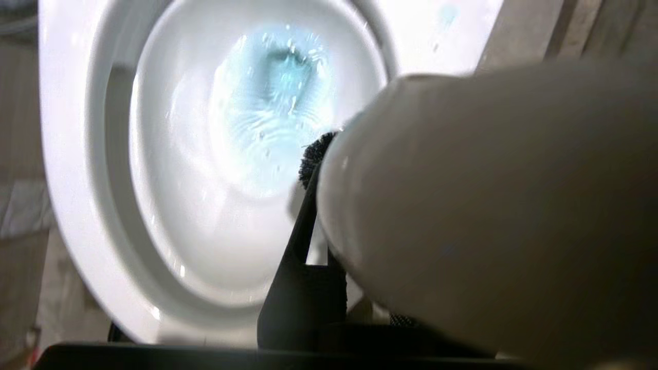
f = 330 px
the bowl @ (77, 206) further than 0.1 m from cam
yes
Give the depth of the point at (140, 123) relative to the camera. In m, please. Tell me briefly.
Estimated at 0.360 m.
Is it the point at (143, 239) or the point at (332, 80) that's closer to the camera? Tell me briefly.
Should be the point at (143, 239).
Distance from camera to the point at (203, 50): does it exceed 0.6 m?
no
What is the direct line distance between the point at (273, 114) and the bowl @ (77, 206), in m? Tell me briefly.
Estimated: 0.256 m.
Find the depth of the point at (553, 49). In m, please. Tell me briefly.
Depth: 0.638 m.
